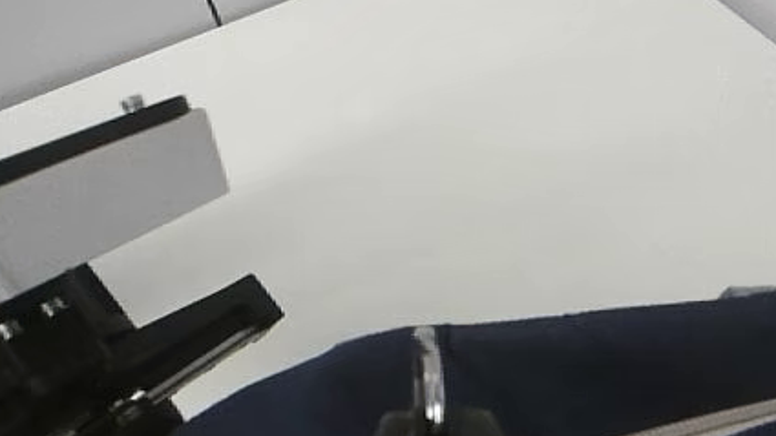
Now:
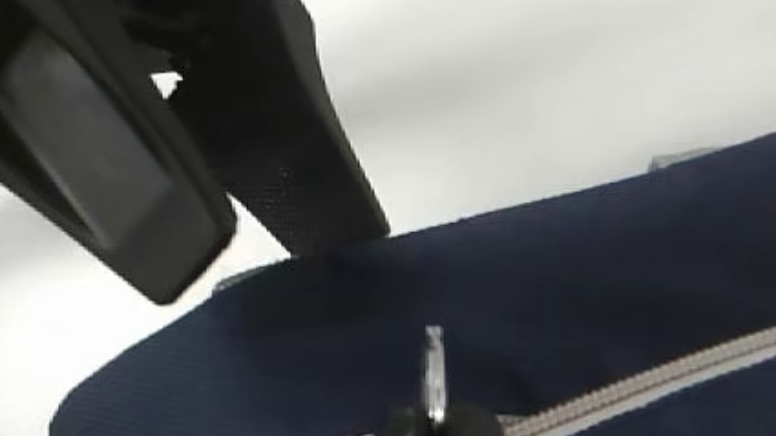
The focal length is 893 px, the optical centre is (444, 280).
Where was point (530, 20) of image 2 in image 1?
[425, 171]
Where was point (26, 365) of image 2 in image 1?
out of view
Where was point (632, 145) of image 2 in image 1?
[527, 278]
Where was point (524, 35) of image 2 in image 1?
[422, 184]
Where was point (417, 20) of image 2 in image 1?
[320, 170]
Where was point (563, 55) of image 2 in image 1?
[458, 201]
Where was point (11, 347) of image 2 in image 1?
out of view
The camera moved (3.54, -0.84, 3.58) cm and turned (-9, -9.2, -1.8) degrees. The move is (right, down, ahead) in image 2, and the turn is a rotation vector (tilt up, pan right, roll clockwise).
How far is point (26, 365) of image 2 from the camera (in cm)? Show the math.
In image 1: out of view, so can't triangulate
Depth ≈ 51.1 cm
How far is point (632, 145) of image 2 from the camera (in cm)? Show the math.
In image 1: (527, 278)
Lens distortion: small
Corrected for the turn = (527, 278) rotated by (9, 9.2, 1.8) degrees = (680, 139)
Disparity in x = 680 − 632 = 48 px
Pixels from centre = 680 − 444 = 236 px
Depth = (focal length × move right − pixels from centre × move ahead) / disparity = (893 × 3.54 − 236 × 3.58) / 48 = (3161.22 − 844.88) / 48 = 2316.34 / 48 = 48.3 cm
